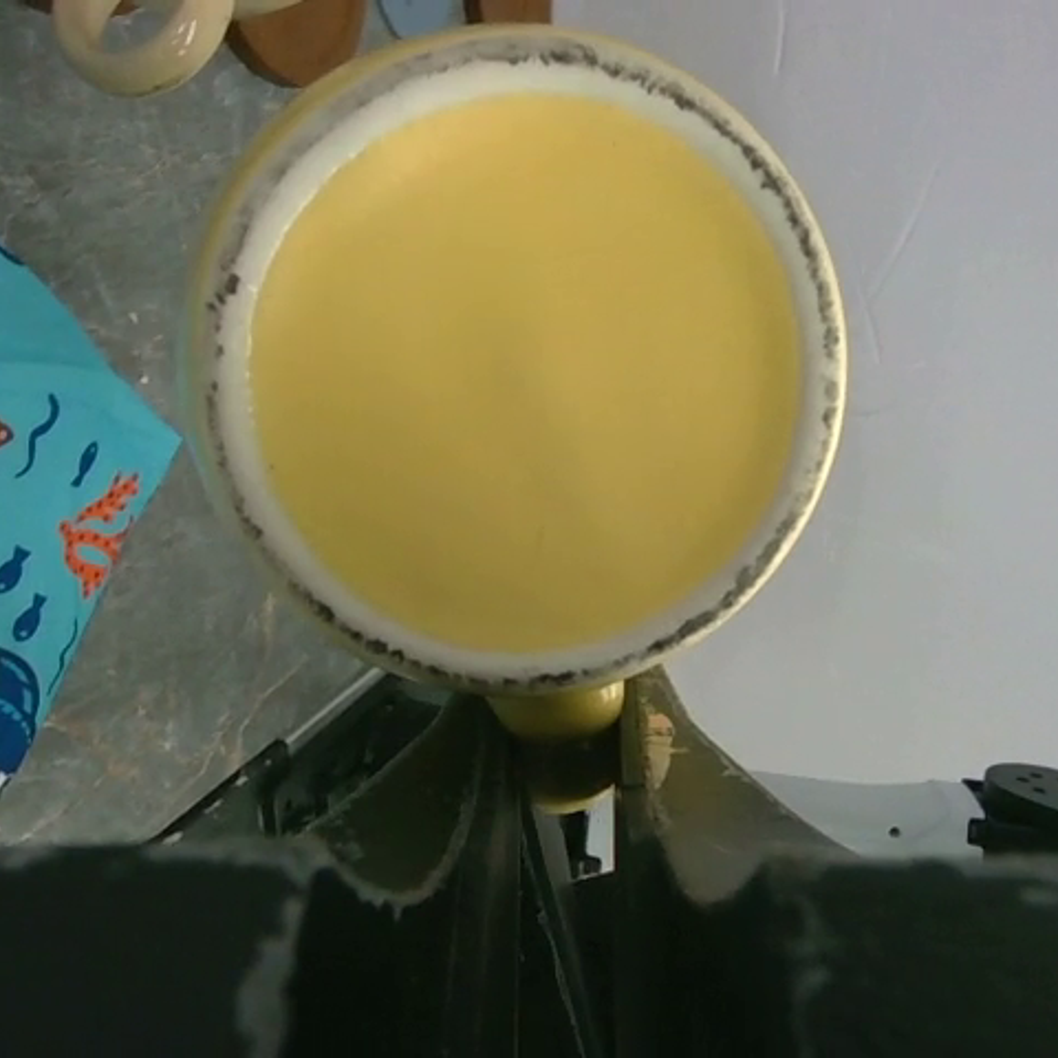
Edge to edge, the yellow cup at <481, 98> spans 56 millimetres.
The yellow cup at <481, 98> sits 78 millimetres from the camera.
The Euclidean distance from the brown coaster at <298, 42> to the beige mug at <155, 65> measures 173 millimetres.
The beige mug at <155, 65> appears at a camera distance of 263 millimetres.
